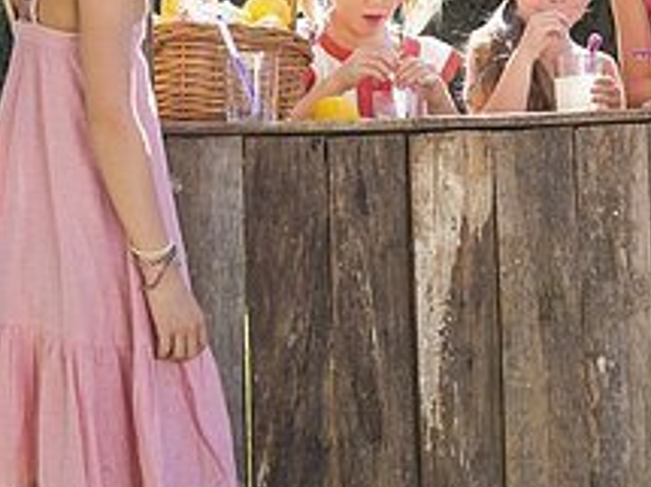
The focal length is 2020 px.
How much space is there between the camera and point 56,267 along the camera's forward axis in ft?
9.59

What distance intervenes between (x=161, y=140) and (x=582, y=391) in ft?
2.55

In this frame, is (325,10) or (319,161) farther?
(325,10)

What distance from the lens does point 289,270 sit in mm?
3160

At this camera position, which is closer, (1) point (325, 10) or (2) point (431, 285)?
(2) point (431, 285)

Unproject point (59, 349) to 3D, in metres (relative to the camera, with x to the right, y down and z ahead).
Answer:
(-0.38, 0.15, 2.92)

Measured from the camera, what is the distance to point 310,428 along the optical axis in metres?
3.18

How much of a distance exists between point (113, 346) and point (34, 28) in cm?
47

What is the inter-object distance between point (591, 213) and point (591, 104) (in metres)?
0.25

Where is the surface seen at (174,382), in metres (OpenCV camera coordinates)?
(-0.22, 0.20, 2.94)

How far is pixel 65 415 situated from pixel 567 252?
2.74ft

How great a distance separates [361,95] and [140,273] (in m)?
0.82

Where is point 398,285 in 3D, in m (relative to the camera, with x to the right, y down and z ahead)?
(0.11, 0.07, 3.17)

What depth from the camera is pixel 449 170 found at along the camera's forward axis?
10.3ft

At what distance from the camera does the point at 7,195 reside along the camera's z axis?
9.75 ft

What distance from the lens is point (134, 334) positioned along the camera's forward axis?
9.48ft

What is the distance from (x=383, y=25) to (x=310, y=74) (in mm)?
386

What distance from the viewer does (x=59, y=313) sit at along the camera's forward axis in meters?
2.92

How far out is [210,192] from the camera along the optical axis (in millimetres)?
3136

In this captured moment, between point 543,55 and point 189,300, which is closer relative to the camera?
point 189,300

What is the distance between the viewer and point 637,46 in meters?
3.80
